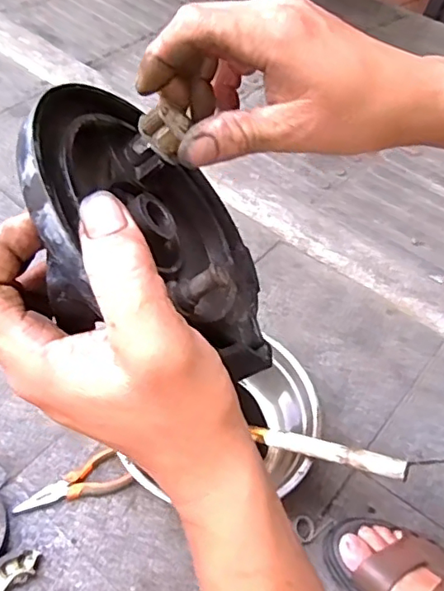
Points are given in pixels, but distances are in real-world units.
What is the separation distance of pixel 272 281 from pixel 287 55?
665 mm

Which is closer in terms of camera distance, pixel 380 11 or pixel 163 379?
pixel 163 379

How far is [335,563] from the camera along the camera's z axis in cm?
63.3

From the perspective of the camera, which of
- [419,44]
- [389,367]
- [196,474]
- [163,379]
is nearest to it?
[163,379]

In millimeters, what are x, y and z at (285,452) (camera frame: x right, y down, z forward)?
(71, 182, 665)

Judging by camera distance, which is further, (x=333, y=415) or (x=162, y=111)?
(x=333, y=415)

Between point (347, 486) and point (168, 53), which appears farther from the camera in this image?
point (347, 486)

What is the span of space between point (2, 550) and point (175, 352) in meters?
0.521

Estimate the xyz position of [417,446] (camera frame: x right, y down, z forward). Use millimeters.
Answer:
(251, 195, 763)

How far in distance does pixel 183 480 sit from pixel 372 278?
75.1 centimetres

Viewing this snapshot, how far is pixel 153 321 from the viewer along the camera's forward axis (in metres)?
0.193

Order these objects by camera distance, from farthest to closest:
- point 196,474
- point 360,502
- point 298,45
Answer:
point 360,502
point 298,45
point 196,474

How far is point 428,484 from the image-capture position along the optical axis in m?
0.725

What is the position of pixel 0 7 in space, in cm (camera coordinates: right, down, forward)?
(-53.6, -70.0, 128.5)

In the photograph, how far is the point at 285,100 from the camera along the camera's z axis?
272 mm

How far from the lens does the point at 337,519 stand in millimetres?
689

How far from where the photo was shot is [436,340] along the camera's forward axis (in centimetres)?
87.8

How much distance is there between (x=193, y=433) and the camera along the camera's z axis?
21.3 cm

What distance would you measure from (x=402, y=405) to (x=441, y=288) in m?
0.223

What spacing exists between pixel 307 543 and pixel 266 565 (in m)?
0.470

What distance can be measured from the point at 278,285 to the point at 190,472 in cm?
70.3

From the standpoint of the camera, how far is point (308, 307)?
887mm

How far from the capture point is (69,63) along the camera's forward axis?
113.9 centimetres
